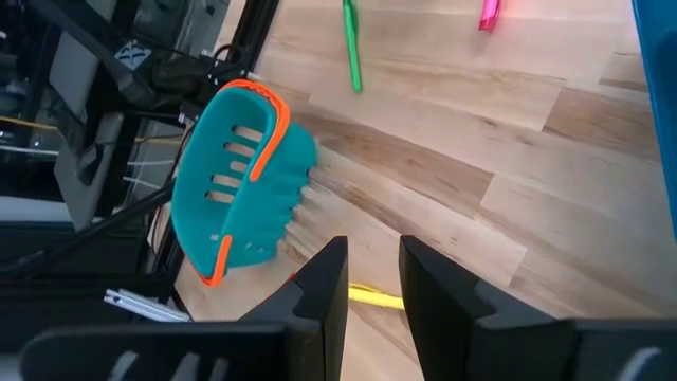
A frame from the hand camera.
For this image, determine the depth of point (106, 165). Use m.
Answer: Around 0.879 m
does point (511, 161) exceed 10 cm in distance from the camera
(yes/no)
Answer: Yes
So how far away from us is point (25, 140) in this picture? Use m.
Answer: Around 2.771 m
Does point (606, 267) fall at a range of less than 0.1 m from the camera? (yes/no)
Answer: No
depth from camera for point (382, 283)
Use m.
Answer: Around 0.347 m
